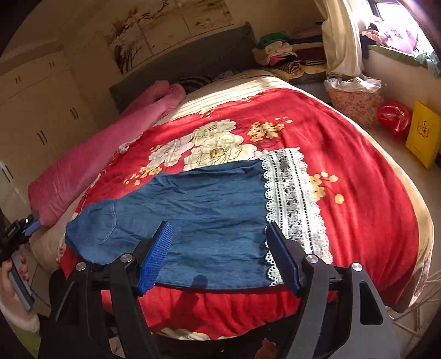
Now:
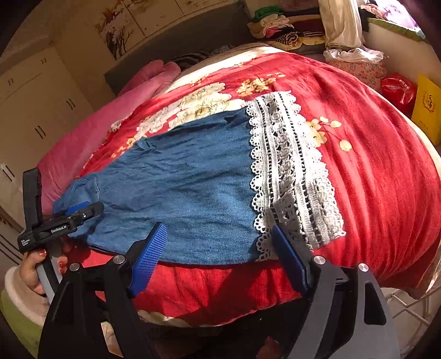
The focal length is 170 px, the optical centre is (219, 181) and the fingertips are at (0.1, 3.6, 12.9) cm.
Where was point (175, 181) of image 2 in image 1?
[201, 223]
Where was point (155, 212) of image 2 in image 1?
[184, 248]
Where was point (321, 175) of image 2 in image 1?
[321, 228]
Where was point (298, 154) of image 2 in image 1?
[303, 210]
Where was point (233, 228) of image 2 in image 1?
[252, 263]
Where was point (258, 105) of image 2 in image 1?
[272, 160]
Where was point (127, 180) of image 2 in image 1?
[150, 214]
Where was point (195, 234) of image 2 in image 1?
[222, 268]
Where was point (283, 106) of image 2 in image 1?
[293, 164]
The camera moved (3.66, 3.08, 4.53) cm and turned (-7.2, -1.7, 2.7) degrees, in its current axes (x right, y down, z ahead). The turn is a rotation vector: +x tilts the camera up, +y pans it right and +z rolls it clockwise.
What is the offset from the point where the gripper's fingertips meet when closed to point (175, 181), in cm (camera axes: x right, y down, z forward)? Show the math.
In image 1: (201, 223)
Lens distortion: small
Corrected for the turn = (201, 223) rotated by (7.2, 1.7, -2.7) degrees = (208, 201)
Shift in x = 208 - 175 = 33 px
Pixels from centre = 208 - 219 = -11 px
Depth = (focal length × move right - pixels from centre × move ahead) / shift = (170 × 3.66 - (-11) × 4.53) / 33 = (622.2 - (-49.83)) / 33 = 672.03 / 33 = 20.4 cm
Right of the camera = (x - centre x) × depth / focal length = (175 - 219) × 20.4 / 170 = -5.3 cm
Down from the camera = (y - centre y) × depth / focal length = (181 - 181) × 20.4 / 170 = 0.0 cm
From the fingertips = (right, down, depth) - fingertips = (-5.3, 0.0, 20.4) - (0.1, 3.6, 12.9) = (-5.4, -3.6, 7.5) cm
Would the fingertips close on that exact spot? no
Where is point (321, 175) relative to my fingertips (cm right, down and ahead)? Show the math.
In image 1: (321, 228)
Lens distortion: too large to triangulate
Depth ≈ 11.0 cm
Right of the camera ≈ 7.6 cm
Down from the camera ≈ -0.5 cm
From the fingertips = (right, down, depth) - fingertips = (7.6, -0.5, 11.0) - (0.1, 3.6, 12.9) = (7.5, -4.1, -1.9) cm
Would the fingertips close on that exact spot? no
